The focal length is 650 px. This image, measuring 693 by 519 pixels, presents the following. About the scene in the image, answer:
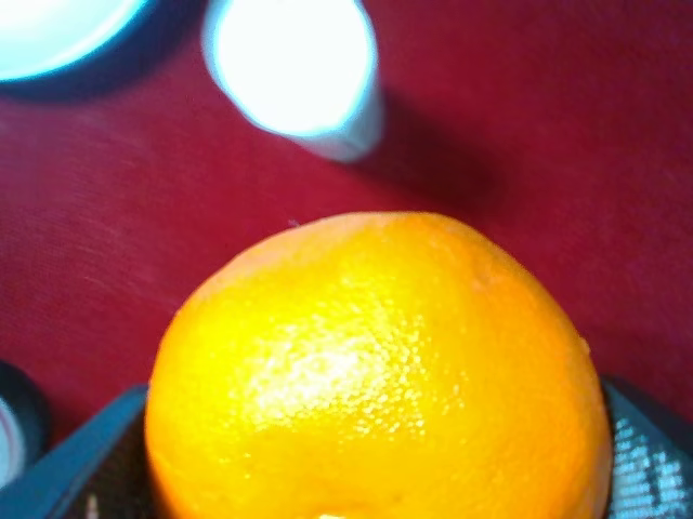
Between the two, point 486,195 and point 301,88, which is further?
point 486,195

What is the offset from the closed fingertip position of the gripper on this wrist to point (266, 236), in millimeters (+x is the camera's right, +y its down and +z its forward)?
(-48, -46, 242)

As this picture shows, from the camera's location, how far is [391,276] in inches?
3.56

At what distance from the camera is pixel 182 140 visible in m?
0.358

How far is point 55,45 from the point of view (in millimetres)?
332

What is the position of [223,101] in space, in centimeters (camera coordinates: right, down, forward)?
(-6.5, -8.8, 35.5)

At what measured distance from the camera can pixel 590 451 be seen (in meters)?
0.090

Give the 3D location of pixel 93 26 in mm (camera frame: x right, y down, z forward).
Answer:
(-125, -119, 330)

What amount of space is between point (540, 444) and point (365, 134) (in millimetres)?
220

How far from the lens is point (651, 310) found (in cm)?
35.6

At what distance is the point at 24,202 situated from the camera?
36.7cm

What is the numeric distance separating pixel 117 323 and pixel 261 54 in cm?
22.8

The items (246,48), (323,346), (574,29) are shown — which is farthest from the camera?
(574,29)

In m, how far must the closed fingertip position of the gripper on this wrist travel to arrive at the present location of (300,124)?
0.106

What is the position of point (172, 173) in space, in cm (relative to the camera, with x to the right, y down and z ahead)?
(-9.4, -5.0, 36.1)

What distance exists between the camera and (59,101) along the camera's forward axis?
0.360 meters

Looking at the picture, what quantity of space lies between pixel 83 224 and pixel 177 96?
0.289 ft

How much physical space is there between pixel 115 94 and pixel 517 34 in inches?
8.56

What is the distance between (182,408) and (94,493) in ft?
0.061

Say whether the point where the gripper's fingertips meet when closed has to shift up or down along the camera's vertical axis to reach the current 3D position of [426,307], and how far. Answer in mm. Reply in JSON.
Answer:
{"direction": "up", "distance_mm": 25}

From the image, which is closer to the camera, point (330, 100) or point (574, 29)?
point (330, 100)

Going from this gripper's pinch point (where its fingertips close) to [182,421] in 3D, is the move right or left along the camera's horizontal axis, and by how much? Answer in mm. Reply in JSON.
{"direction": "left", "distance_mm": 27}

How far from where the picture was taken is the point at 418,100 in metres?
0.350

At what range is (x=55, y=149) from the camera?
0.363m

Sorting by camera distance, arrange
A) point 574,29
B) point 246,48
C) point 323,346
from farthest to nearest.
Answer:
point 574,29
point 246,48
point 323,346

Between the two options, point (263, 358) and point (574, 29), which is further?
point (574, 29)

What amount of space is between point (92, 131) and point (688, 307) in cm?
33.7
